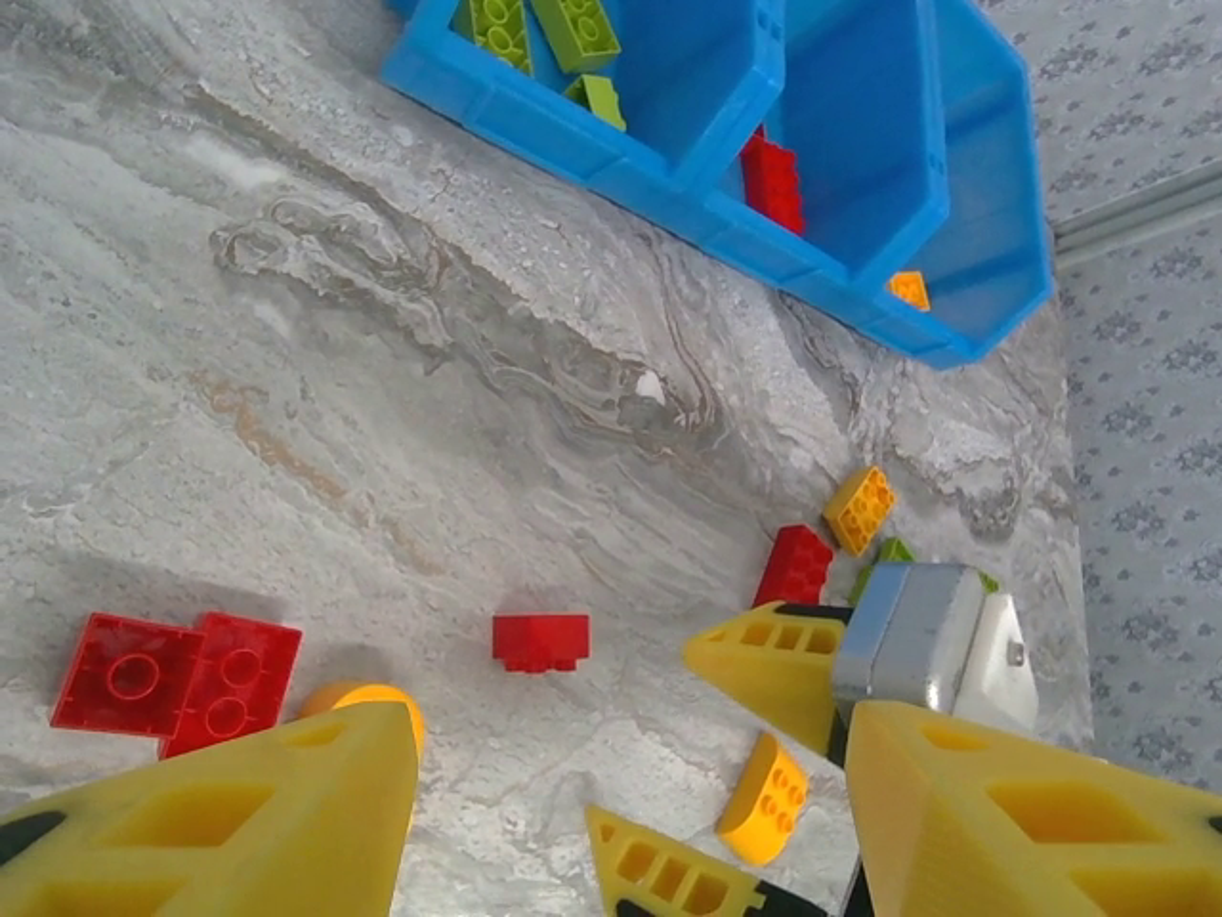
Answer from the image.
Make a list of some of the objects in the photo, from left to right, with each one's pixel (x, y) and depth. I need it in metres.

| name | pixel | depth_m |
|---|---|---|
| red toy brick | [125, 675] | 0.217 |
| red toy brick | [239, 684] | 0.251 |
| red toy brick | [531, 644] | 0.316 |
| green toy brick | [598, 94] | 0.389 |
| orange toy brick | [758, 820] | 0.393 |
| red toy brick | [772, 180] | 0.495 |
| orange toy brick | [860, 507] | 0.497 |
| blue plastic divided bin | [907, 123] | 0.460 |
| orange toy brick | [909, 287] | 0.578 |

